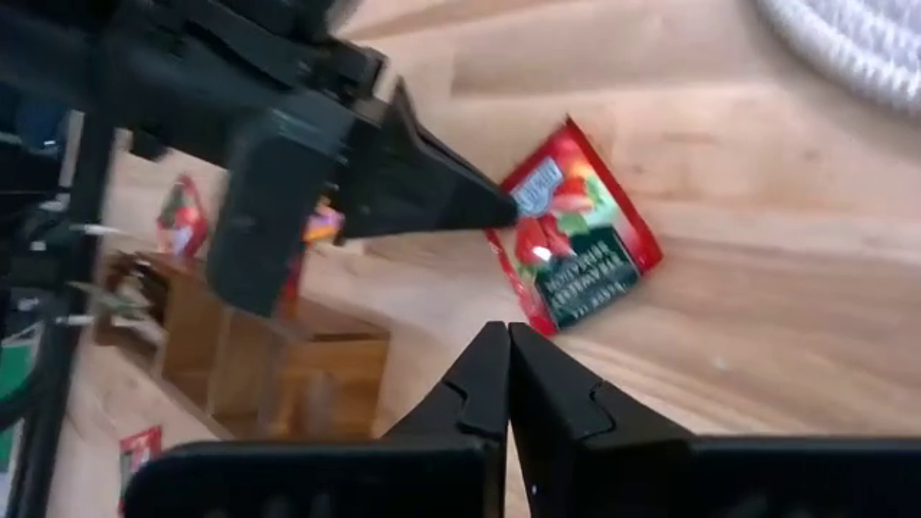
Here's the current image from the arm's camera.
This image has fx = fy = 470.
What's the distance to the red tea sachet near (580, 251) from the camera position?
The red tea sachet near (580, 251) appears at a camera distance of 19.2 centimetres.
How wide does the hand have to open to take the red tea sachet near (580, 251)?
The breadth of the red tea sachet near (580, 251) is about 6.3 centimetres.
